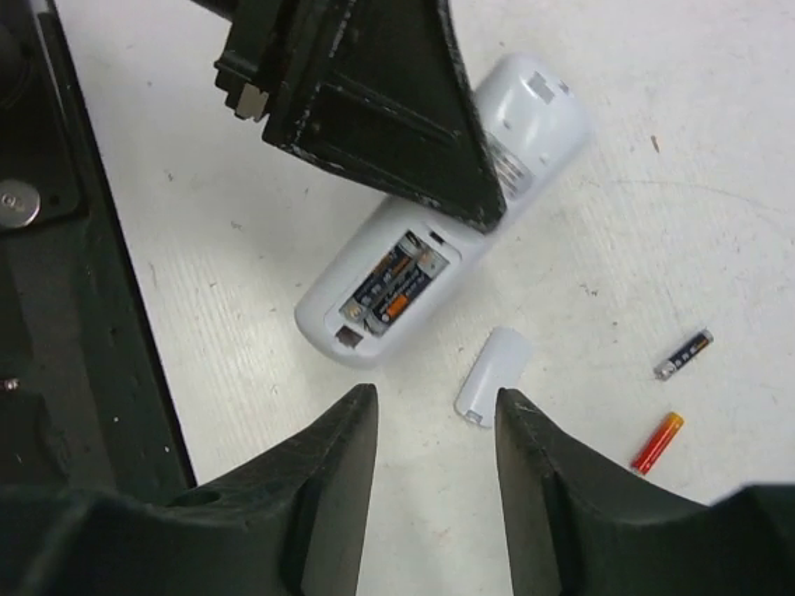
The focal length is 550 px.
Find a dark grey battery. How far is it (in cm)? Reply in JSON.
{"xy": [683, 353], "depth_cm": 34.5}
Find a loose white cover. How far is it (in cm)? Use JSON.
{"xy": [493, 374], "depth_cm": 34.2}
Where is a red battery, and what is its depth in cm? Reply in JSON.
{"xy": [655, 442], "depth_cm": 33.6}
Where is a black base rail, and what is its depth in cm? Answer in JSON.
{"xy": [56, 347], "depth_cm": 32.2}
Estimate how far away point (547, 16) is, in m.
0.376
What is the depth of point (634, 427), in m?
0.345
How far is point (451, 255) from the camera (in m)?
0.212
